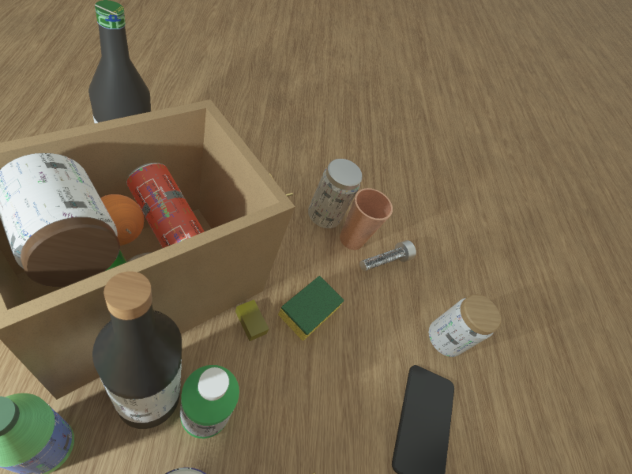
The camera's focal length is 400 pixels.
distance from the cup located at (362, 223) to the jar located at (55, 220) is roughly 44.1 cm
distance from the can located at (163, 204) to the spot at pixel (595, 246) is roughly 97.3 cm
distance from the spot at pixel (266, 272) to the spot at pixel (194, 227) is roughly 14.3 cm
distance from the spot at pixel (428, 197) to the spot at pixel (50, 211) is roughly 72.2 cm
